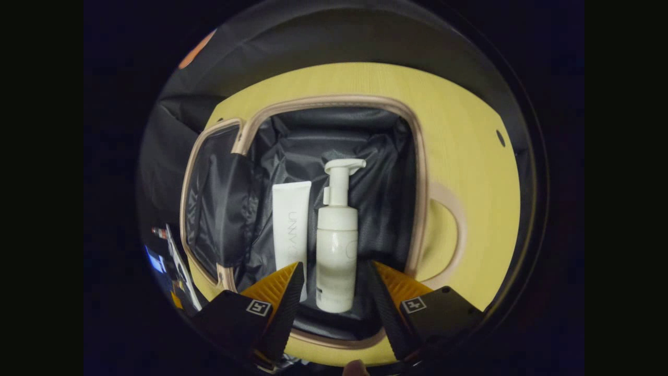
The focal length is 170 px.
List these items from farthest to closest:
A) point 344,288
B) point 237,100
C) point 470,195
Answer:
point 237,100 → point 470,195 → point 344,288

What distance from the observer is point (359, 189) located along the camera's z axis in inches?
7.92

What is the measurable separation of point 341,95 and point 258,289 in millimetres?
230

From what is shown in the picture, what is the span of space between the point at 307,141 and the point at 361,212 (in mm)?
135

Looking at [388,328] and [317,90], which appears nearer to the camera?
[388,328]

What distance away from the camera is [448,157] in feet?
0.70

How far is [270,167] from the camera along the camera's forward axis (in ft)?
0.77

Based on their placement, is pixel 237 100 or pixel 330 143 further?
pixel 237 100

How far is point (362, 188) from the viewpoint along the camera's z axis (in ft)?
0.66

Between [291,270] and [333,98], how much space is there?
0.21 m

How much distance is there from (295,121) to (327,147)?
0.06 meters

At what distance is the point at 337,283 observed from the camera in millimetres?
149

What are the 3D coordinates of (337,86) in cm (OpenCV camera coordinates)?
(1.5, -27.2, 27.5)

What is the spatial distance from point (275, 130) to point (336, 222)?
183 millimetres

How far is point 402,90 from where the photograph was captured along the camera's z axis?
239 millimetres

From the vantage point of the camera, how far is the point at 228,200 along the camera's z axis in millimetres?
190

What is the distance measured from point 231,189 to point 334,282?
17.4 centimetres

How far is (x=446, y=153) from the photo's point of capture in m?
0.21

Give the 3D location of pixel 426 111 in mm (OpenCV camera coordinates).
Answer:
(169, -185, 226)

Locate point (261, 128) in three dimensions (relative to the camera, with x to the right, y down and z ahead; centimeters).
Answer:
(-10.0, -12.5, 21.4)

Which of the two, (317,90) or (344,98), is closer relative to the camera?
(344,98)

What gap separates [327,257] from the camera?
15.3 centimetres

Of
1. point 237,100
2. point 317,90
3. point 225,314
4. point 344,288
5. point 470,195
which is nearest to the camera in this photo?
point 225,314
